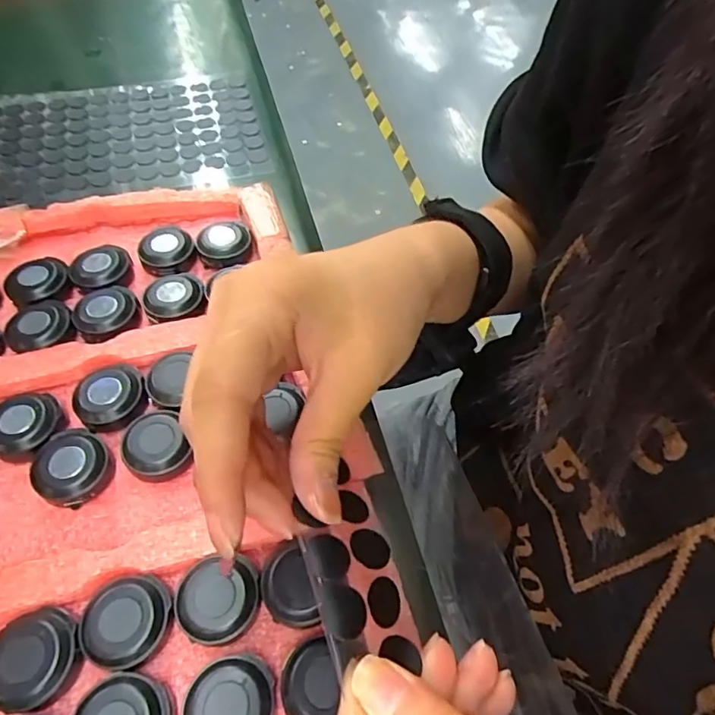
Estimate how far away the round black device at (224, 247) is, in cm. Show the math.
Edges: (196, 245), (253, 245)
True size: about 3.1 cm
Size in pixels = 253 - 196 = 57 px
Focal length: about 520 px
Distance = focal length * true size / size in pixels = 520 * 3.1 / 57 = 28.3 cm
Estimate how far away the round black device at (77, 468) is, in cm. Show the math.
Edges: (30, 468), (114, 468)
True size: about 3.5 cm
Size in pixels = 114 - 30 = 84 px
Distance = focal length * true size / size in pixels = 520 * 3.5 / 84 = 21.7 cm
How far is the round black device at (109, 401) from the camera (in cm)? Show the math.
Edges: (72, 400), (147, 400)
True size: about 3.4 cm
Size in pixels = 147 - 72 = 75 px
Distance = focal length * true size / size in pixels = 520 * 3.4 / 75 = 23.6 cm
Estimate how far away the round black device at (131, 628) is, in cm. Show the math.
Edges: (127, 576), (127, 670)
True size: about 3.3 cm
Size in pixels = 670 - 576 = 94 px
Distance = focal length * true size / size in pixels = 520 * 3.3 / 94 = 18.3 cm
